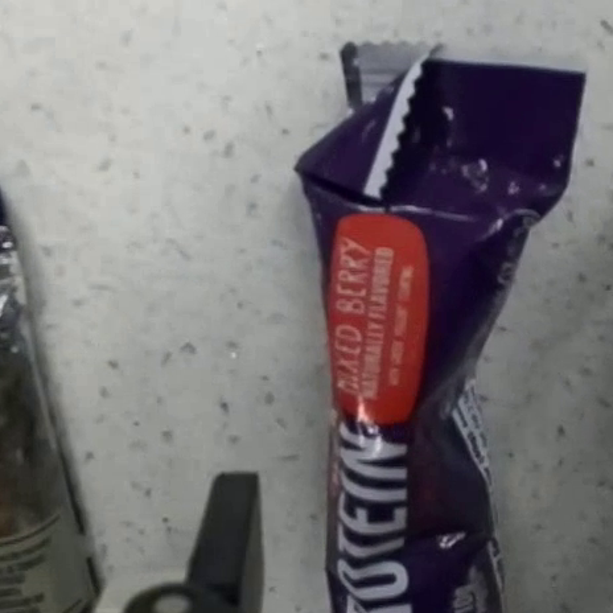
**Question:** How wide is the red label @ <379, 259> from the gripper's point of view? I need it in millimetres. A rough figure will do.
**Answer:** 18 millimetres

**Question:** The red label @ <379, 259> is how far from the camera? I need it in millimetres. A rough figure will do.
**Answer:** 166 millimetres

**Question:** What length does the red label @ <379, 259> have? I need it in millimetres. A rough figure will do.
**Answer:** 37 millimetres

